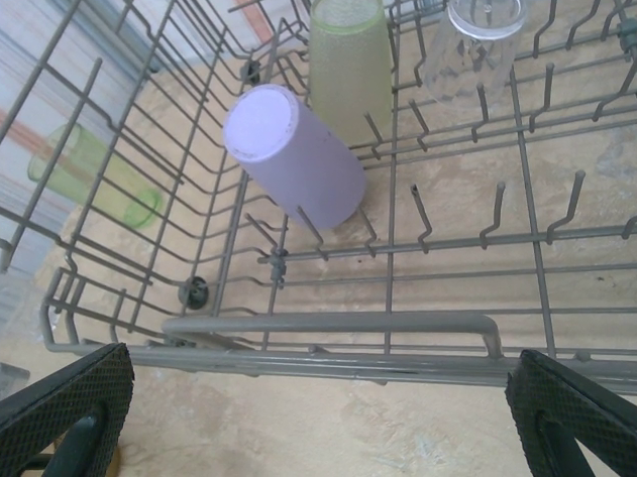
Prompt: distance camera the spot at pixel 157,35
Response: Roughly 42.0 centimeters

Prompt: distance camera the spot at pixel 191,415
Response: Roughly 38.1 centimeters

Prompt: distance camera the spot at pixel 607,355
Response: Roughly 26.8 centimeters

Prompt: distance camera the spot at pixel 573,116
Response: Roughly 34.9 centimeters

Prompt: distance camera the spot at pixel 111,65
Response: Roughly 74.2 centimeters

